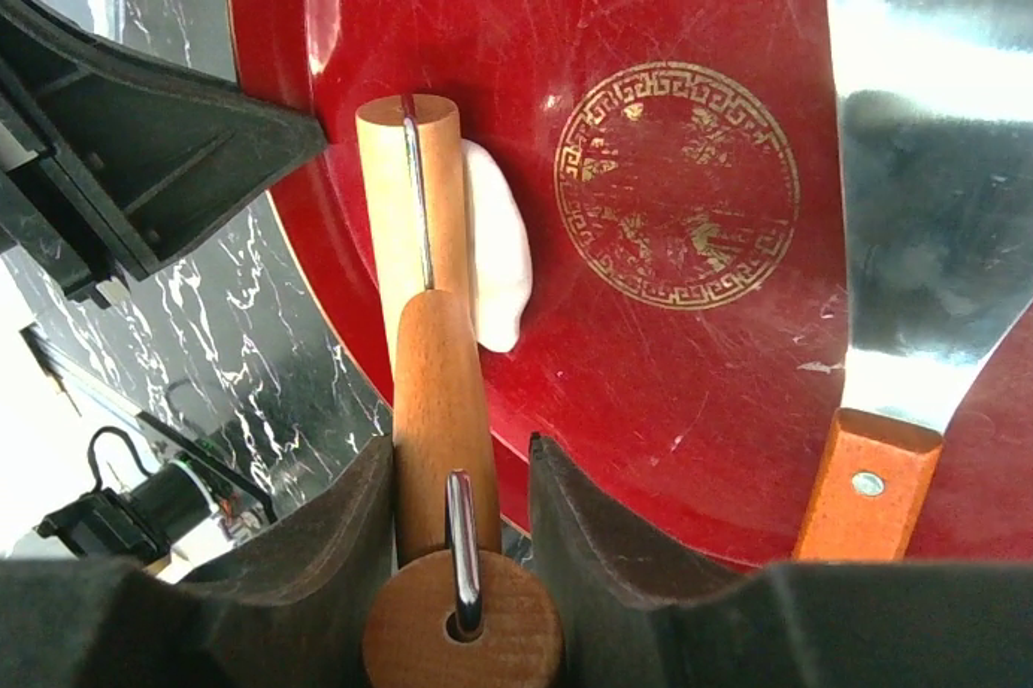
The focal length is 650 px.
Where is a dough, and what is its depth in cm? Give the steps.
Location: (502, 254)
Edge pixels: (493, 158), (508, 351)
Size in pixels = √((508 - 493)² + (351 - 158)²) = 194 px
Physical size ≈ 6.6 cm
Distance from the camera = focal length × physical size / size in pixels = 650 × 6.6 / 194 = 22.1 cm
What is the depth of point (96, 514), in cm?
51.7
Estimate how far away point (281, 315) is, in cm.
35.3
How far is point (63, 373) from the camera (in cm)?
74.1
